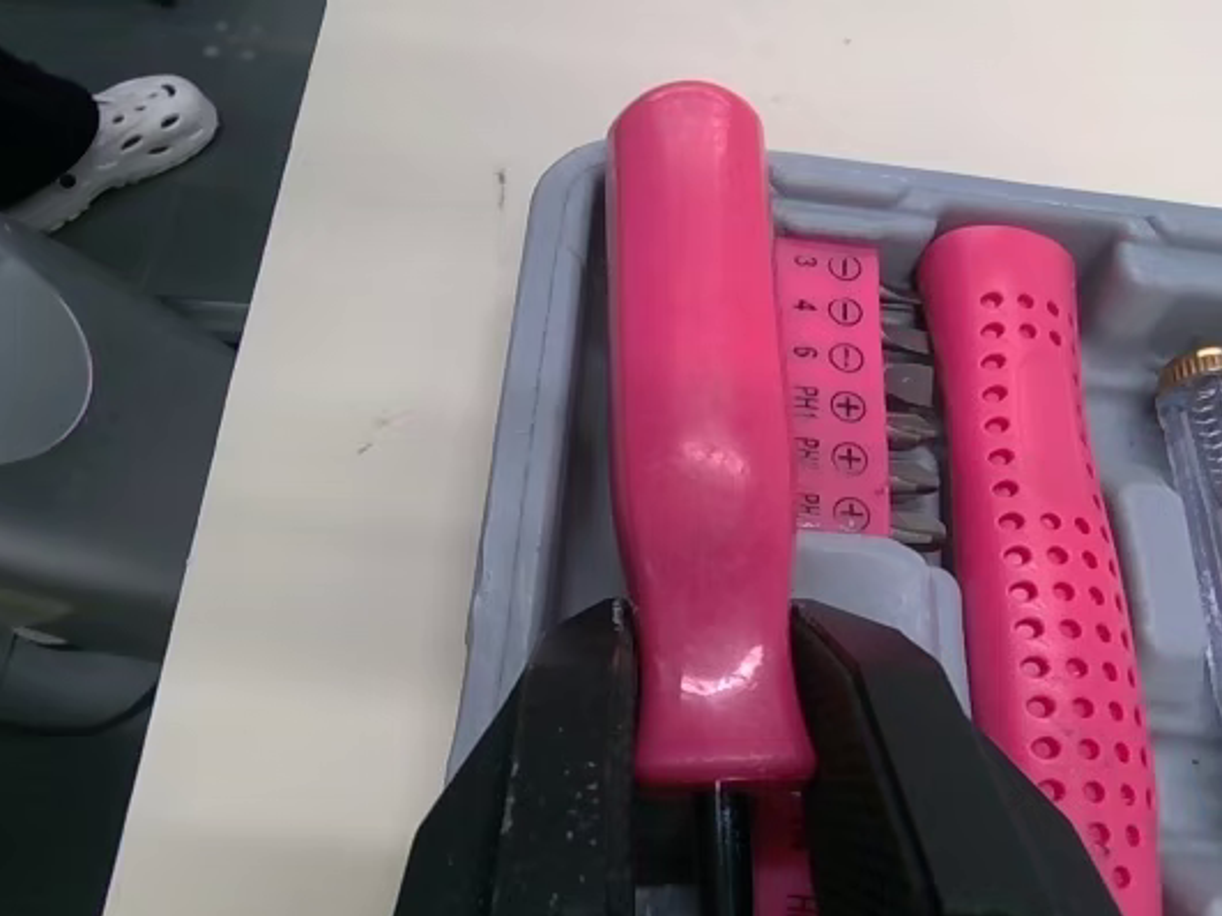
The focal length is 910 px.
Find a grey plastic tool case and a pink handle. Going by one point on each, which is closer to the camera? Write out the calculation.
Grey plastic tool case: pixel (1179, 277), depth: about 12.9 cm
Pink handle: pixel (1050, 657), depth: about 10.7 cm
Comparison: 10.7 < 12.9
Closer to the camera: pink handle
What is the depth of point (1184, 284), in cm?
12.9
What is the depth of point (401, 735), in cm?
11.9
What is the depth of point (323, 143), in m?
0.159
